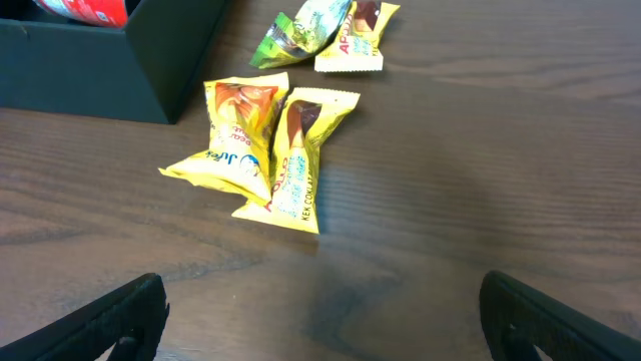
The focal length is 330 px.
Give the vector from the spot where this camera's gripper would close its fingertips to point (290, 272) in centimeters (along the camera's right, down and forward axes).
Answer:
(-1.5, 2.0, 9.6)

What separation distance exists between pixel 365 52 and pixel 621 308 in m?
0.23

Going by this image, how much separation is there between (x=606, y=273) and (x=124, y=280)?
28.7 centimetres

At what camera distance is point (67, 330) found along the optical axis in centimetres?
6.5

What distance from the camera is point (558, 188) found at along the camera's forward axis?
22.8 cm

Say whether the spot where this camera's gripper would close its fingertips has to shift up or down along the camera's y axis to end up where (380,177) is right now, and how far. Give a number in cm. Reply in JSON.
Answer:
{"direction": "up", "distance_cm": 3.6}

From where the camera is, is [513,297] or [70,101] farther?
[70,101]

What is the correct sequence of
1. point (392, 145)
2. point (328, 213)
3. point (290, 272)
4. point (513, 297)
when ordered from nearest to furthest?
point (513, 297) < point (290, 272) < point (328, 213) < point (392, 145)

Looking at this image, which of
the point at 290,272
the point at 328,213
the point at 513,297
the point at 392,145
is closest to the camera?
the point at 513,297

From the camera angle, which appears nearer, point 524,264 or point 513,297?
point 513,297

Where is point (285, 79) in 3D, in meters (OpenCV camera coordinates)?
(-0.024, -0.075, 0.246)

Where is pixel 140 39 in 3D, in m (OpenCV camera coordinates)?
(-0.107, -0.084, 0.195)

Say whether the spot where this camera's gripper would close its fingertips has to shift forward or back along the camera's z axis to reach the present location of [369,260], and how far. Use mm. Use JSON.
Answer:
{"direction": "forward", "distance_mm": 101}

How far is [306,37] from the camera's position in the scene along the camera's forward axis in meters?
0.26

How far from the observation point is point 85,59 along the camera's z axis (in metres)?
0.20

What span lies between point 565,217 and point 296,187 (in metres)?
0.18

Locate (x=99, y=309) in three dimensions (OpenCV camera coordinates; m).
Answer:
(-0.049, 0.029, 0.073)

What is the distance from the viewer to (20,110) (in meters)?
0.25

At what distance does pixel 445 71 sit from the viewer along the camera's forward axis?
287 mm

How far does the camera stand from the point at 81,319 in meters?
0.07

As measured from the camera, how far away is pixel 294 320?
0.18m

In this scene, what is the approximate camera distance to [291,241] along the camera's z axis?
200mm

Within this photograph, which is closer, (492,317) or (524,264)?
(492,317)

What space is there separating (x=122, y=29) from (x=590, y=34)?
1.361 feet

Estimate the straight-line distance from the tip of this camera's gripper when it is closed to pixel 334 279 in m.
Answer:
0.10

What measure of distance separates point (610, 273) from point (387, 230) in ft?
0.45

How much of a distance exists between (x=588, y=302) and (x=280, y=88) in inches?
9.30
